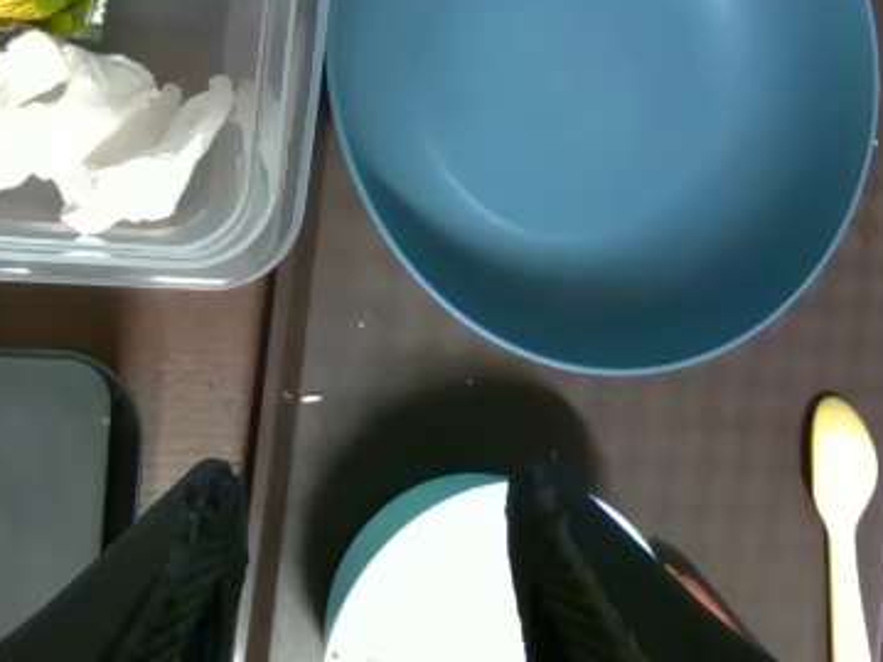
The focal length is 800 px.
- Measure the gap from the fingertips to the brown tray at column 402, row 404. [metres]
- Approximately 0.194 m.
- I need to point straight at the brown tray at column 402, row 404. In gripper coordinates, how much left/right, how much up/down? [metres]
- Right: 0.011 m / down: 0.113 m.
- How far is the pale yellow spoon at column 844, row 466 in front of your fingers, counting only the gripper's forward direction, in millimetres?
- Approximately 185 mm.
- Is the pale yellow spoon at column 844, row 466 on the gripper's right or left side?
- Right.
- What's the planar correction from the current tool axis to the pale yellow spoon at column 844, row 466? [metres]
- Right: 0.199 m / down: 0.168 m.
